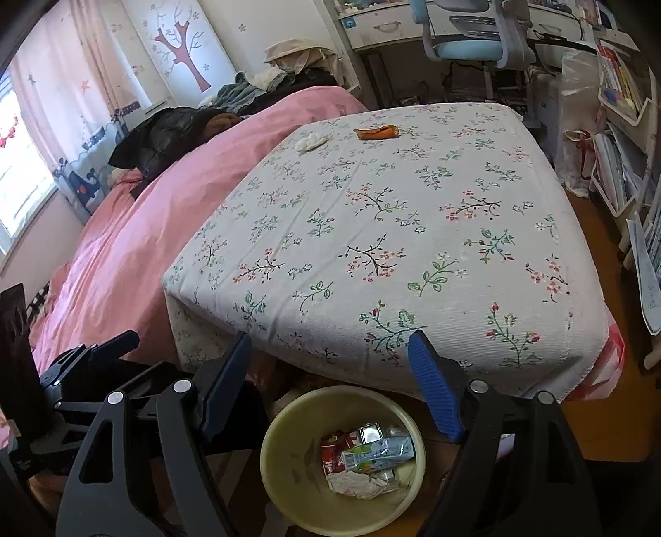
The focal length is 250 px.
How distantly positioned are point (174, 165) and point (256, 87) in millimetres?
508

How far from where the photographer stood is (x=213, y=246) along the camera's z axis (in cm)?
32.0

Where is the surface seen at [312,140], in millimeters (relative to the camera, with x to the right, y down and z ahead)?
(-32, -258, 467)

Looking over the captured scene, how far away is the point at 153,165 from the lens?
793mm

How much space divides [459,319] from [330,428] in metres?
0.383

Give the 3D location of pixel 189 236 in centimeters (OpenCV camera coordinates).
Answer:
(-23.5, -5.5, 38.4)

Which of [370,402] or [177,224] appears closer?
[370,402]

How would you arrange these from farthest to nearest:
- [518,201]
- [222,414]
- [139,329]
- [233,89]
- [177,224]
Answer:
[233,89] → [177,224] → [139,329] → [518,201] → [222,414]

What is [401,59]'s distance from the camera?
3.932ft

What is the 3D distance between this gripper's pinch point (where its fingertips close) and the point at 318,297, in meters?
0.072

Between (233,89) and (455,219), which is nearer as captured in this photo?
(455,219)

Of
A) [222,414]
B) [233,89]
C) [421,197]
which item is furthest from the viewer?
[233,89]

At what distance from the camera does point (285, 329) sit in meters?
0.206

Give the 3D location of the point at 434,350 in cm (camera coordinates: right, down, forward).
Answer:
(4.3, 3.4, 9.4)

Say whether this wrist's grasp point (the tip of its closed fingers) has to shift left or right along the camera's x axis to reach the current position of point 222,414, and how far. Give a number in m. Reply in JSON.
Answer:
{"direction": "left", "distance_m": 0.038}

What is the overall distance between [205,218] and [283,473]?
0.444 m

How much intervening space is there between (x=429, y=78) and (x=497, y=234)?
5.537ft

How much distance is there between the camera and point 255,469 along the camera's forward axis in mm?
450

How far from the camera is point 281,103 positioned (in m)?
0.683

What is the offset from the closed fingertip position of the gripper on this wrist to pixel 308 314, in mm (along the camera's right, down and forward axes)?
(-17, -1, 63)

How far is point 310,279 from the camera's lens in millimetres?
216

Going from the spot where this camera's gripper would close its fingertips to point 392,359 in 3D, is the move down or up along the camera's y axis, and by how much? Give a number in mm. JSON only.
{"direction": "down", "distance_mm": 27}

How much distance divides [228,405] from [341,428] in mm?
441

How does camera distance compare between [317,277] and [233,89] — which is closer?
[317,277]

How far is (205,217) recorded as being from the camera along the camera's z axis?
408mm

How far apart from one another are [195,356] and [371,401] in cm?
28.1

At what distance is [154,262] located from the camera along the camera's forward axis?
0.352 m
